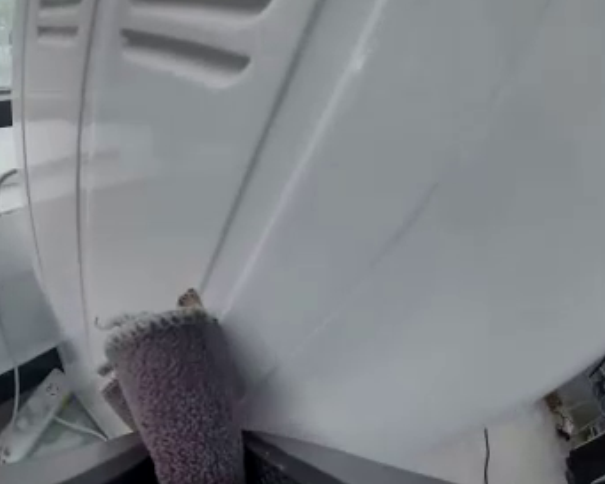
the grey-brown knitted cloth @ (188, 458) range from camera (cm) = 5.5
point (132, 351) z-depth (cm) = 5.9
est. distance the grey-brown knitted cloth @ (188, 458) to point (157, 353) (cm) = 3.3
